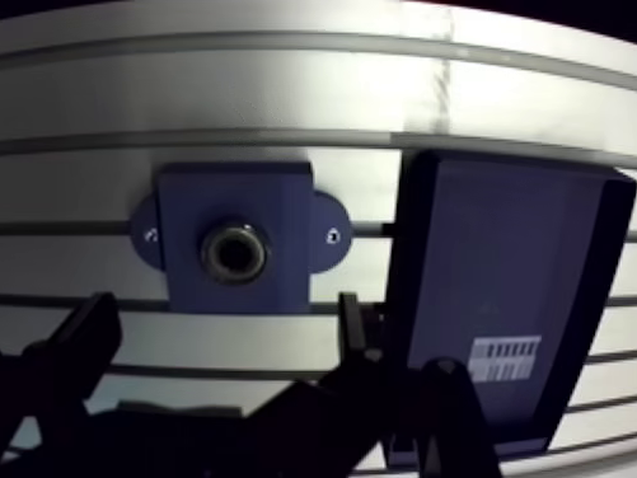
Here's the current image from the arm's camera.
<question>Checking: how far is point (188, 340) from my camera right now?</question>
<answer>~28.7 centimeters.</answer>
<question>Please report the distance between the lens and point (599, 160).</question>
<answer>~25.8 centimeters.</answer>
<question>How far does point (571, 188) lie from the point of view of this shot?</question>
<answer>~25.6 centimeters.</answer>
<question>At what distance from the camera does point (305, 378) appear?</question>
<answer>~30.6 centimeters.</answer>
